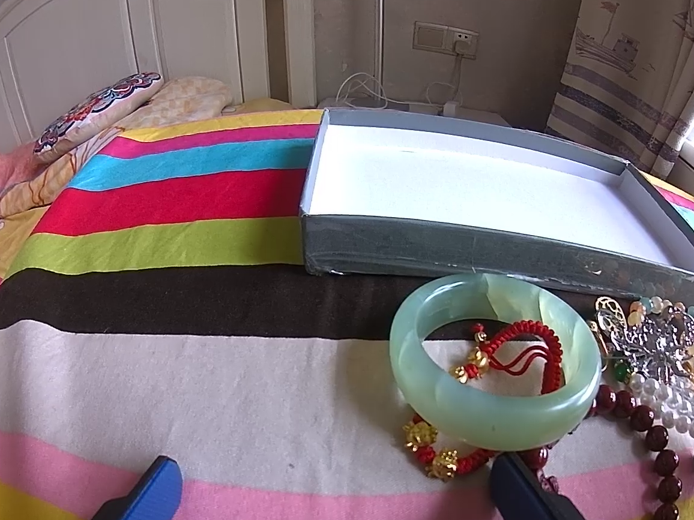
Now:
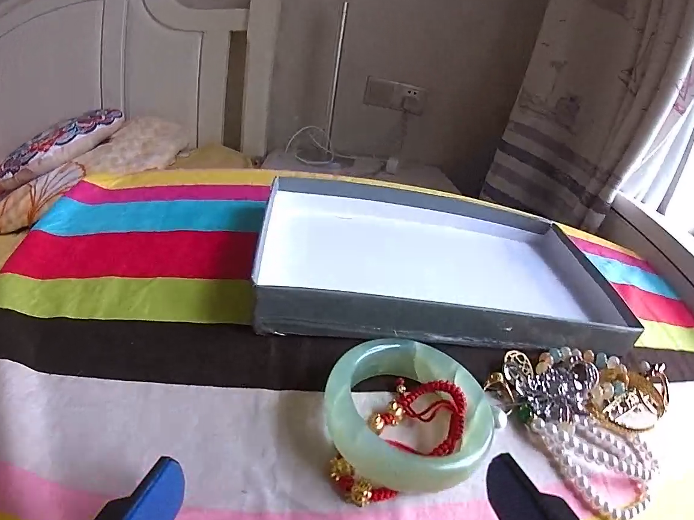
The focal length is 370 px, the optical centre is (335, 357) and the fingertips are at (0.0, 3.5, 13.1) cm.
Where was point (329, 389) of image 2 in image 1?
[394, 336]
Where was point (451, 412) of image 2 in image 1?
[544, 360]
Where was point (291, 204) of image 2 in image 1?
[344, 137]
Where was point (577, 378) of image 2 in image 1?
[676, 332]
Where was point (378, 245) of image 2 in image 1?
[445, 177]
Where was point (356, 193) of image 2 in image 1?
[417, 125]
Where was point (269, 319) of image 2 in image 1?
[323, 255]
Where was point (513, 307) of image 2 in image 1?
[601, 246]
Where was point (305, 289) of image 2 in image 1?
[364, 218]
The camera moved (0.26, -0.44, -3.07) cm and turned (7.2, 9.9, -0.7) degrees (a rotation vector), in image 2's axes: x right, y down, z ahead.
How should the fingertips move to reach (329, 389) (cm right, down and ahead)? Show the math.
Match in image 1: (394, 336)
Lens distortion: small
Without the rotation = (394, 336) rotated by (-7.2, -9.9, 0.7) degrees = (329, 383)
Parallax in y = 383 - 389 = -6 px, too small to triangulate
Estimated depth ≈ 15.1 cm
Right of the camera = (x - centre x) × depth / focal length = (329 - 335) × 15.1 / 370 = -0.2 cm
Down from the camera = (y - centre y) × depth / focal length = (389 - 357) × 15.1 / 370 = 1.3 cm
From the fingertips = (right, down, depth) - fingertips = (-0.2, 1.3, 15.1) - (0.0, 3.5, 13.1) = (-0.2, -2.2, 2.0) cm
Between the fingers? no
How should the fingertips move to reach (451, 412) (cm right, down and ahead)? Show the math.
Match in image 1: (544, 360)
Lens distortion: too large to triangulate
Estimated depth ≈ 17.4 cm
Right of the camera ≈ 5.7 cm
Down from the camera ≈ 2.7 cm
From the fingertips = (right, down, depth) - fingertips = (5.7, 2.7, 17.4) - (0.0, 3.5, 13.1) = (5.7, -0.8, 4.3) cm
Between the fingers? no
